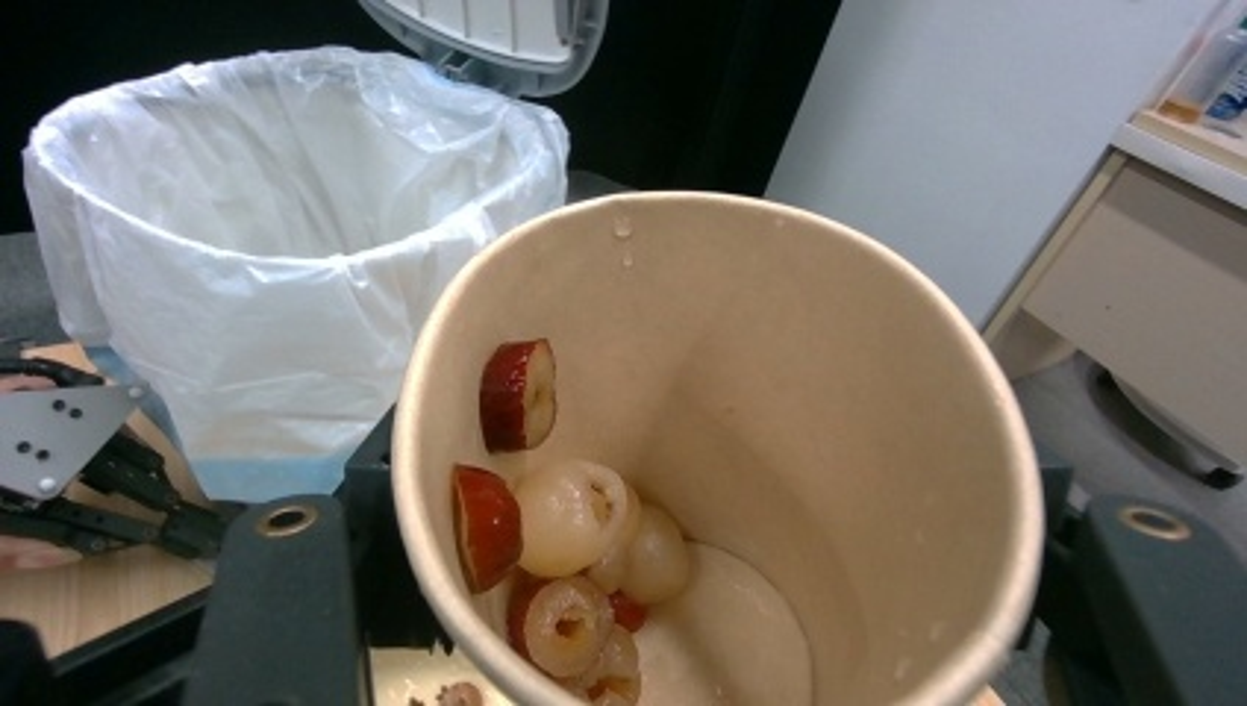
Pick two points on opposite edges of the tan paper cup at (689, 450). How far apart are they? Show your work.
Physical size: about 7.1 cm
Endpoints: (395, 450), (1030, 450)
Size in the image = 1030 - 395 = 635 px
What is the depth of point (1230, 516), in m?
1.42
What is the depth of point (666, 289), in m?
0.12
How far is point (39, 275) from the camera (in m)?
1.37
